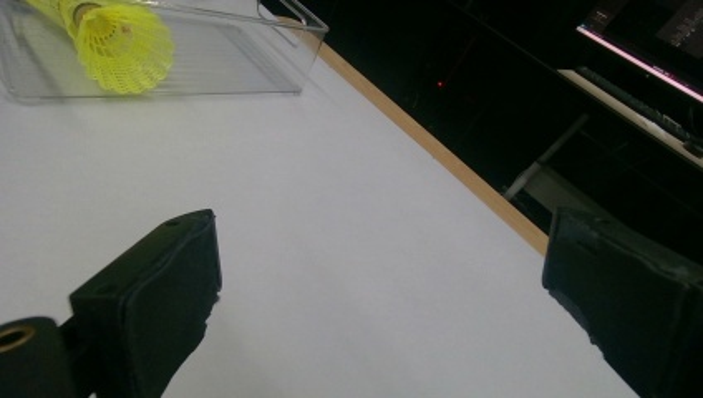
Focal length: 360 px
[request] What is the distance between the camera and the surface at (319, 291) in centimeters? Answer in JSON.
[reply] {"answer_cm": 23.0}
[request] Does the surface at (642, 282) lie farther from the camera than the surface at (226, 188)? Answer in JSON.
[reply] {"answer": false}
[request] Report the point-to-point distance between the surface at (226, 188) and the surface at (319, 291). In centimeters, please. Answer in JSON.
[reply] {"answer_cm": 10.1}
[request] The surface at (622, 87) — depth in centimeters? Answer in JSON.
[reply] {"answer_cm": 125.1}
[request] The surface at (601, 334) is how far from the camera in centimeters? Answer in JSON.
[reply] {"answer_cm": 7.5}
[request] In this picture, how far from the camera is the surface at (675, 262) in centimeters? Answer in JSON.
[reply] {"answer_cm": 6.4}
